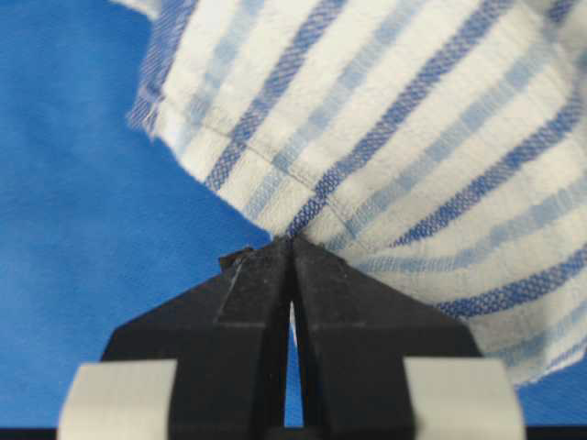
Query: Given pixel (119,323) and pixel (412,32), return the one farther from the camera.
Result: pixel (119,323)
Query: Distance of pixel (483,137) from the lens (centimeters)? Leave out the unit.
Result: 13.0
Query: Is pixel (531,57) further away from the camera than pixel (28,77)?
Result: no
Query: What depth does the camera see pixel (201,344) at (centimeters)? Leave out the unit.
Result: 8.4
Query: need distance pixel (201,344) to pixel (531,57)
Give it in centimeters. Leave out the unit.
Result: 9.3
Query: Pixel (88,87) closer than 10 cm to the lens?
Result: no
Query: What's the length of the vector from pixel (119,323) to pixel (88,87) (centimeters)? Leave out the unit.
Result: 6.9
Query: Please determine how far apart pixel (483,137) and pixel (412,32) are. Give it in centimeters. Leave out the unit.
Result: 2.8
